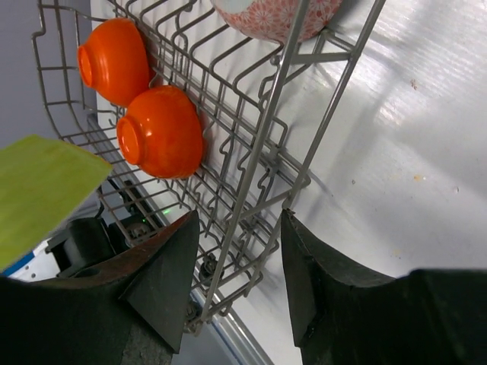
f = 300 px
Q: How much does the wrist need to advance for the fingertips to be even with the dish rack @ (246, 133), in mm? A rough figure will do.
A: approx. 135 mm
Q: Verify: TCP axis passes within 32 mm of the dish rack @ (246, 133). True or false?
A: false
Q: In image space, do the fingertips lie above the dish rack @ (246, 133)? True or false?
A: false
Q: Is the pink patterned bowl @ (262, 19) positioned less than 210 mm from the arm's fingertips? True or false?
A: true
